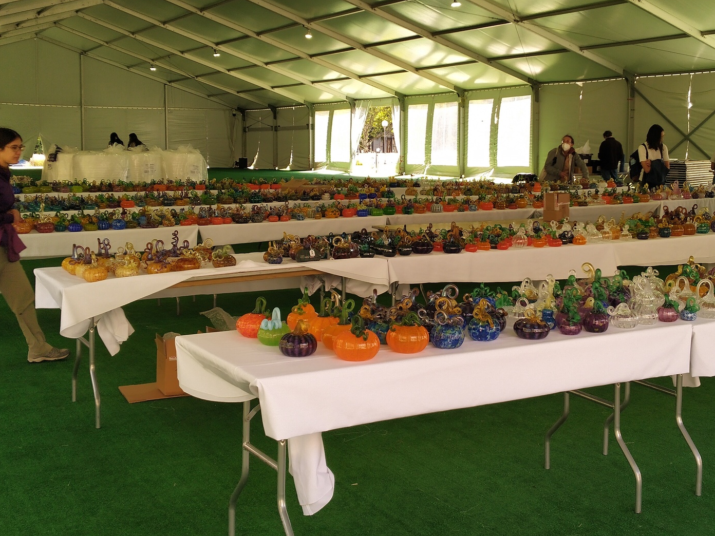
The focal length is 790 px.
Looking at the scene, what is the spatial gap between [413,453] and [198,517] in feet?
3.58

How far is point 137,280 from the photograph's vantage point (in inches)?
177

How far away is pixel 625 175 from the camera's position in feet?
44.6

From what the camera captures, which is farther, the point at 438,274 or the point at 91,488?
the point at 438,274

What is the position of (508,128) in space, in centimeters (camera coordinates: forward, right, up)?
(2236, 439, 406)

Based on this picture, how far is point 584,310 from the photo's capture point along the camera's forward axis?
3.07 metres

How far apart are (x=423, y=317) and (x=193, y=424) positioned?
1854 millimetres

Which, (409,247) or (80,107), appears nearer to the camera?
(409,247)

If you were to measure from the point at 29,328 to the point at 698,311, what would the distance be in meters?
4.25

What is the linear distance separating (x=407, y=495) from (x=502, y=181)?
65.8ft

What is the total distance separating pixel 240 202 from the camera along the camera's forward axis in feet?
30.2

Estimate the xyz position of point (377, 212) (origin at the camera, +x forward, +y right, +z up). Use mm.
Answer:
(8333, 222, 589)

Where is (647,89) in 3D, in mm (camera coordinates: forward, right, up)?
(17912, 6873, 4214)

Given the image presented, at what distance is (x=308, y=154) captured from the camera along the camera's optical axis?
32.3m

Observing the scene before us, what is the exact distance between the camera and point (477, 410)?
4.47 m

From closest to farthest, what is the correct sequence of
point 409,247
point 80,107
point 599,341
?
point 599,341 → point 409,247 → point 80,107

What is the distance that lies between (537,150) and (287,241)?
17121 millimetres

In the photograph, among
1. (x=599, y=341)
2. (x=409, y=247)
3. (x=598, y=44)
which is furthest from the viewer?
(x=598, y=44)

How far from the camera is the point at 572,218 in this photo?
8.88 metres

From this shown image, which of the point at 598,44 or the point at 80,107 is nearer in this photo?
the point at 598,44

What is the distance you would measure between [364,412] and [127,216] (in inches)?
217

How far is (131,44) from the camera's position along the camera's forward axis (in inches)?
1099

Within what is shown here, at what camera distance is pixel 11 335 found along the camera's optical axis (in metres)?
6.38
